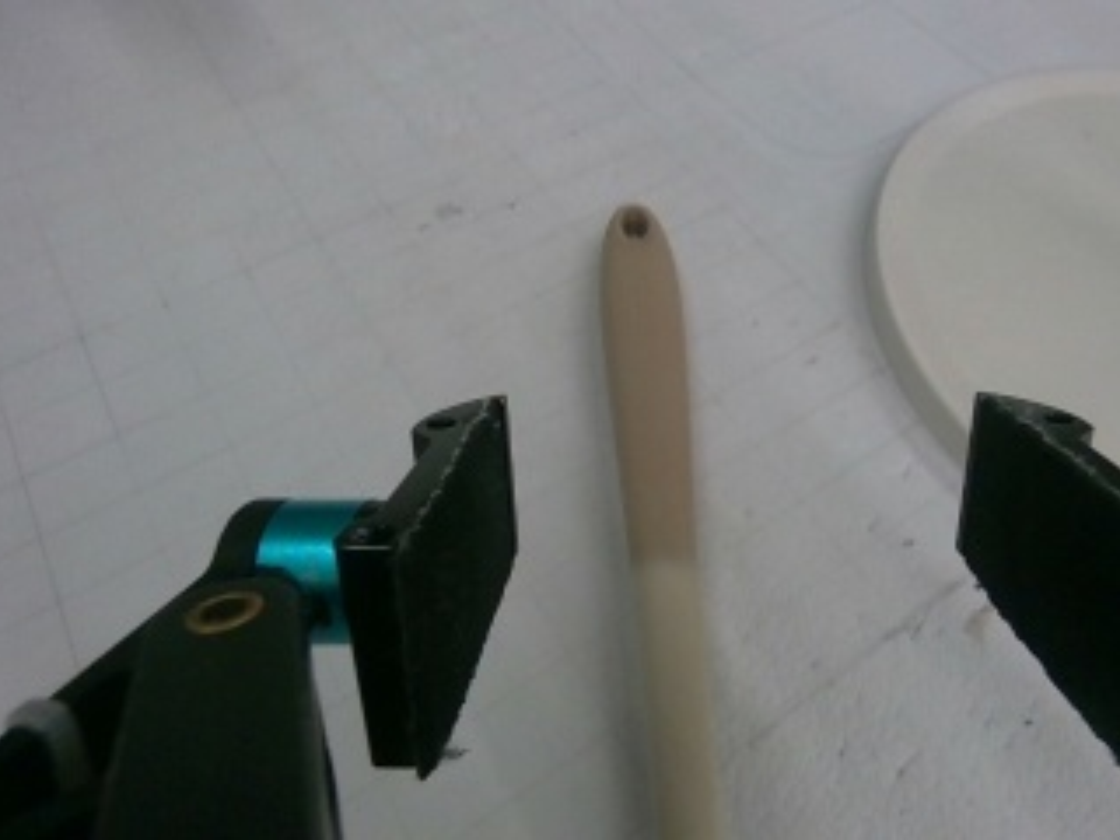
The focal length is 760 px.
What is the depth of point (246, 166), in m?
0.256
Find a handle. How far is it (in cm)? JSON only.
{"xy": [656, 474], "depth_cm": 19.4}
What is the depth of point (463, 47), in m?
0.293
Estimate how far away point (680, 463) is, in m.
0.197
